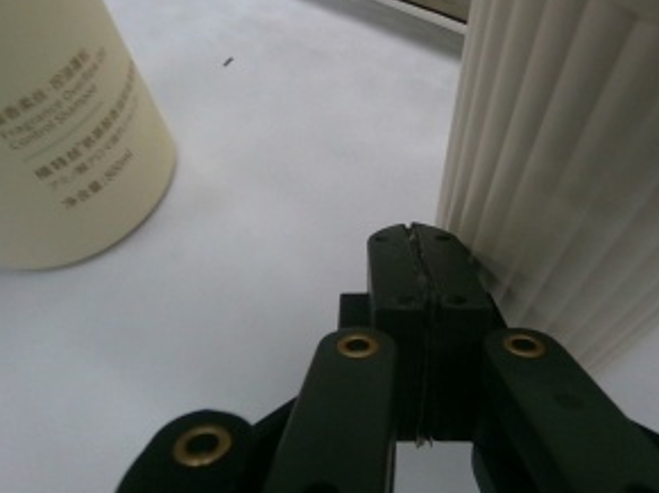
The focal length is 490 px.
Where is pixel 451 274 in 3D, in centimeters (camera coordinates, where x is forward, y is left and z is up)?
(8.2, -2.1, -0.5)

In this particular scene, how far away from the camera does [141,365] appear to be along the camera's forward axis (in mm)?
148

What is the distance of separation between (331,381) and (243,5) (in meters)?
0.222

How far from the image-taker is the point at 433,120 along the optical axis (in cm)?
18.8

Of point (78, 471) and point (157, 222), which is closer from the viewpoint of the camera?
point (78, 471)

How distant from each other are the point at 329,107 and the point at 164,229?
7.9 cm

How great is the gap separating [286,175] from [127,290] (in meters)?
0.065

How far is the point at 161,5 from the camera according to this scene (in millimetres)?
243

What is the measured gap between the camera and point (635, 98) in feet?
0.199

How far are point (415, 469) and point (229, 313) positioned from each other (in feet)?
0.229

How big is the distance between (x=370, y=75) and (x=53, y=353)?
15.2 cm

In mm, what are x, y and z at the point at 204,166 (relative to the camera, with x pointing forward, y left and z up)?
(186, 46, 30)

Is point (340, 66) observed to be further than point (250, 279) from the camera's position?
Yes

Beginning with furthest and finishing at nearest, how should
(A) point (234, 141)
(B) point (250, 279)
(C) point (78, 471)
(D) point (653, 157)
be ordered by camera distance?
(A) point (234, 141), (B) point (250, 279), (C) point (78, 471), (D) point (653, 157)

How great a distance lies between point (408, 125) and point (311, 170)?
0.042 meters

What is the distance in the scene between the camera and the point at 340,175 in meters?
0.178

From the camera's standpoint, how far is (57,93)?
12.6cm

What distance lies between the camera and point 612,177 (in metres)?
0.073

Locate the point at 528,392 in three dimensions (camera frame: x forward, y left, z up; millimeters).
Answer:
(60, -25, -18)

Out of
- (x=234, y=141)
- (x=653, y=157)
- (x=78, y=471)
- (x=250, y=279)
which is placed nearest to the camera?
(x=653, y=157)

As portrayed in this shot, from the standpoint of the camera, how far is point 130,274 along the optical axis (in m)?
0.164

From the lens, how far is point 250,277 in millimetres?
160
